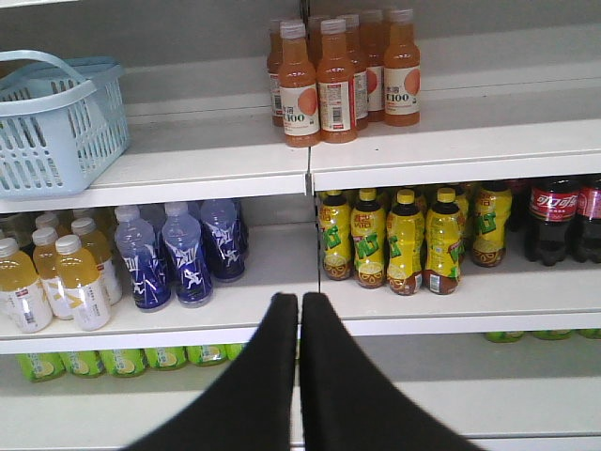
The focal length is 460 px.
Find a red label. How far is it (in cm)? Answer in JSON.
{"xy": [556, 207], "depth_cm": 86.3}
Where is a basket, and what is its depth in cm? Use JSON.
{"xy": [63, 124], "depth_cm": 66.3}
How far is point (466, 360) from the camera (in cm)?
105.8
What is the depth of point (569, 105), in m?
0.864
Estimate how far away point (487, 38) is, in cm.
93.5
